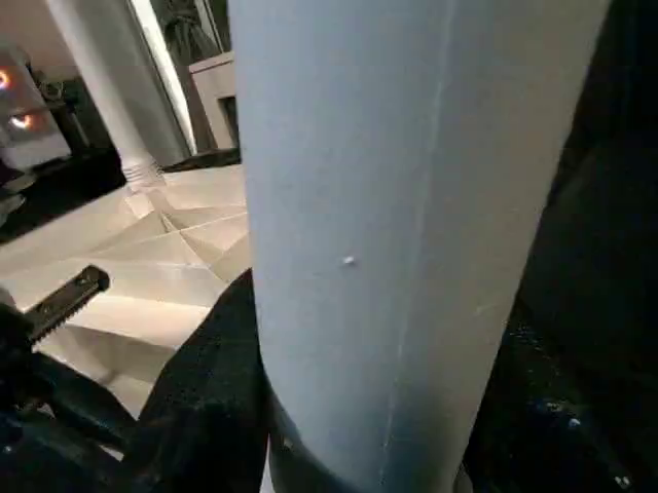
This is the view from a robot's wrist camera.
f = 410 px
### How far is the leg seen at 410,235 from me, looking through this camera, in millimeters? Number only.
51

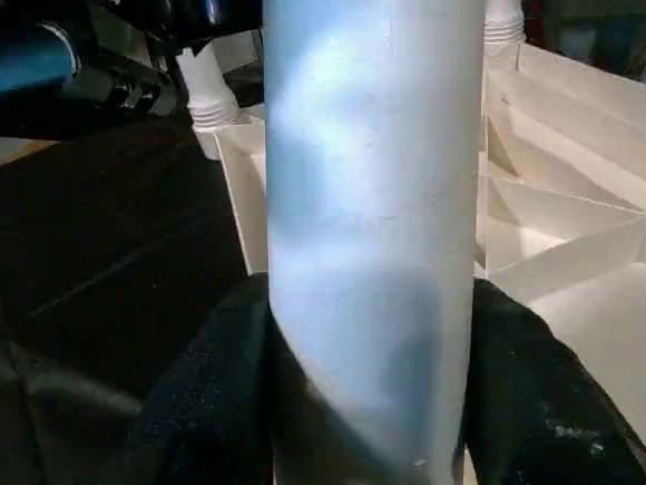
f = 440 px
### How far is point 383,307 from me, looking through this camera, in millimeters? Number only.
72

